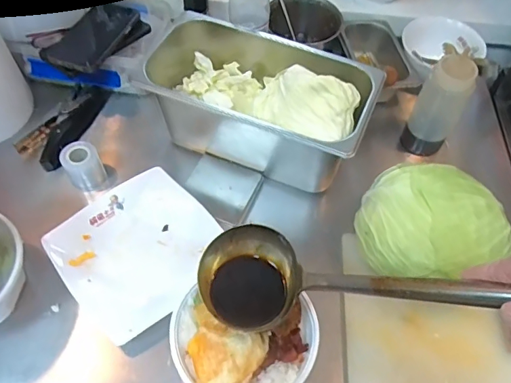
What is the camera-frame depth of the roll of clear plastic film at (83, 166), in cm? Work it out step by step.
Edges: (72, 142), (93, 191)
True size across the view ≈ 8.0 cm
Size in pixels = √((93 − 72)² + (191 − 142)²) = 53 px
Focal length ≈ 460 px
Distance from the camera = focal length × true size / size in pixels = 460 × 8.0 / 53 = 69.4 cm
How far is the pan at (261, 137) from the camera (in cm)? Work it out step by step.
Edges: (144, 59), (363, 136)
True size across the view ≈ 35.0 cm
Size in pixels = √((363 − 144)² + (136 − 59)²) = 232 px
Distance from the camera = focal length × true size / size in pixels = 460 × 35.0 / 232 = 69.4 cm
